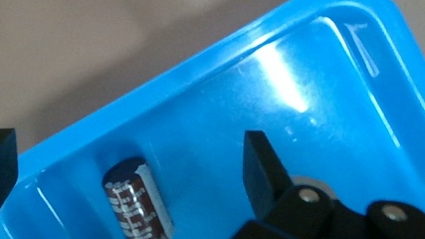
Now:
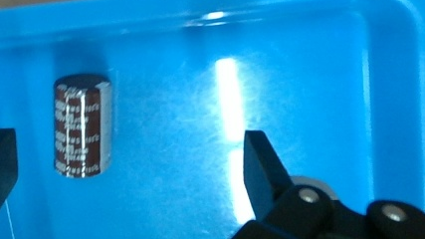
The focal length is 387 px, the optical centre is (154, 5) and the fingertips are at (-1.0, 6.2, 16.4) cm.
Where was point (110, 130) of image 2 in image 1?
[161, 201]
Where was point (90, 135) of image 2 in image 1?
[147, 215]
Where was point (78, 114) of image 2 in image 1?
[130, 202]
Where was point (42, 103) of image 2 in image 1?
[100, 202]
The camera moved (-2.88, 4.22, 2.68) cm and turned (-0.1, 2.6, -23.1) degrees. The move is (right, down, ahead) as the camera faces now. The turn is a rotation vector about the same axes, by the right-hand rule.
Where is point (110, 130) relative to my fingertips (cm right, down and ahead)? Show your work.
Match in image 1: (161, 201)
Lens distortion: small
Corrected for the turn = (161, 201) rotated by (0.1, -2.6, 23.1) degrees = (66, 185)
Shift in y = 185 - 130 = 55 px
Pixels from centre = 185 - 5 = 180 px
Depth = (focal length × move down - pixels from centre × move ahead) / shift = (387 × 4.22 - 180 × 2.68) / 55 = (1633.14 - 482.4) / 55 = 1150.74 / 55 = 20.9 cm
Right of the camera = (x - centre x) × depth / focal length = (110 - 154) × 20.9 / 387 = -2.4 cm
Down from the camera = (y - centre y) × depth / focal length = (130 - 5) × 20.9 / 387 = 6.8 cm
Offset = (right, down, depth) - fingertips = (-2.4, 6.8, 20.9) - (-1.0, 6.2, 16.4) = (-1.4, 0.6, 4.5) cm
If I closed now, would that point be between the fingertips? no
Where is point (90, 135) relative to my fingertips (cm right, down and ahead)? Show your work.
Match in image 1: (147, 215)
Lens distortion: small
Corrected for the turn = (147, 215) rotated by (0.1, -2.6, 23.1) degrees = (48, 192)
Shift in y = 192 - 135 = 57 px
Pixels from centre = 192 - 5 = 187 px
Depth = (focal length × move down - pixels from centre × move ahead) / shift = (387 × 4.22 - 187 × 2.68) / 57 = (1633.14 - 501.16) / 57 = 1131.98 / 57 = 19.9 cm
Right of the camera = (x - centre x) × depth / focal length = (90 - 154) × 19.9 / 387 = -3.3 cm
Down from the camera = (y - centre y) × depth / focal length = (135 - 5) × 19.9 / 387 = 6.7 cm
Offset = (right, down, depth) - fingertips = (-3.3, 6.7, 19.9) - (-1.0, 6.2, 16.4) = (-2.3, 0.5, 3.5) cm
If I closed now, would that point be between the fingertips? no
